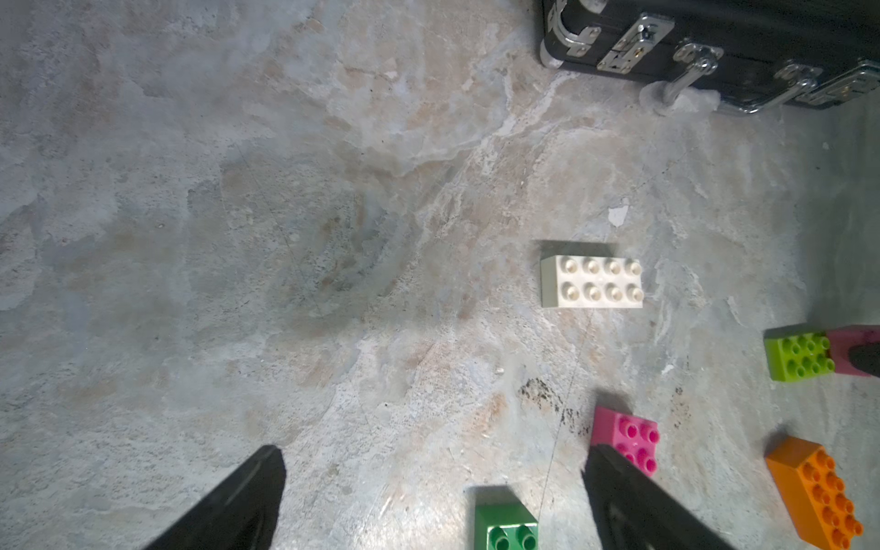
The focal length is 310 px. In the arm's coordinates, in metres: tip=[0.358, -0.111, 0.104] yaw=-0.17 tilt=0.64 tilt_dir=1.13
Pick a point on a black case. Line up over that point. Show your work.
Black case: at (768, 33)
Going straight down, the gripper lands at: (404, 392)
Offset right in the picture ≈ 0.232 m
Offset up in the picture ≈ 0.215 m
Picture right, in the arm's axes = (cos(yaw), sin(yaw)) = (cos(-0.17), sin(-0.17)) = (0.986, -0.169)
Picture up, in the arm's axes = (-sin(yaw), cos(yaw)) = (0.169, 0.986)
Move = offset right × picture right + offset up × picture up = 0.232 × (0.986, -0.169) + 0.215 × (0.169, 0.986) = (0.265, 0.173) m
Target = tip + move = (0.358, -0.111) + (0.265, 0.173) = (0.623, 0.062) m
Distance to move = √(0.265² + 0.173²) = 0.316 m
Lined up already (within 0.02 m)? 0.316 ≥ 0.02, so no
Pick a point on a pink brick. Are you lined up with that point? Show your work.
Pink brick: at (630, 434)
Going straight down, the gripper lands at: (404, 392)
Offset right in the picture ≈ 0.142 m
Offset up in the picture ≈ -0.026 m
Picture right, in the arm's axes = (cos(yaw), sin(yaw)) = (cos(-0.17), sin(-0.17)) = (0.986, -0.169)
Picture up, in the arm's axes = (-sin(yaw), cos(yaw)) = (0.169, 0.986)
Move = offset right × picture right + offset up × picture up = 0.142 × (0.986, -0.169) + (-0.026) × (0.169, 0.986) = (0.136, -0.050) m
Target = tip + move = (0.358, -0.111) + (0.136, -0.050) = (0.494, -0.161) m
Distance to move = √(0.136² + (-0.050)²) = 0.145 m
Lined up (within 0.02 m)? 0.145 ≥ 0.02, so no
